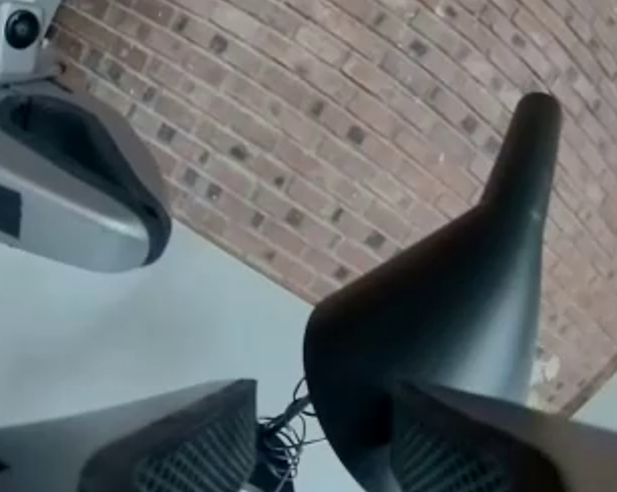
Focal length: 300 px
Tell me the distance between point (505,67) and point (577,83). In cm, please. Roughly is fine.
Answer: Looks like 23 cm.
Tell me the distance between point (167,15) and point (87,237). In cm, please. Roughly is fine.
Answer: Looks like 73 cm.
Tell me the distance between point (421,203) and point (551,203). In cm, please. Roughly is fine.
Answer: Looks like 38 cm.
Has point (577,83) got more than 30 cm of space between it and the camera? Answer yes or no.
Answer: Yes
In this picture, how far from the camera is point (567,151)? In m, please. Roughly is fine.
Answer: That's 0.60 m.
